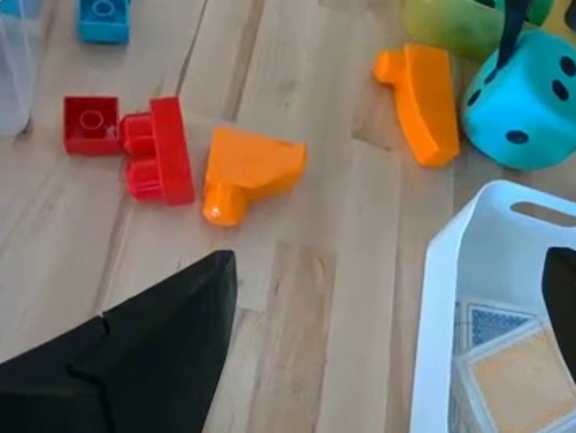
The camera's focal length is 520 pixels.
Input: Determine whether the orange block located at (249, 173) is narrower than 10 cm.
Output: yes
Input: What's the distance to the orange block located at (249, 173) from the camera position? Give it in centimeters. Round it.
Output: 33 cm
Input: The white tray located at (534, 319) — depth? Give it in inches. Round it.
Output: 14 in
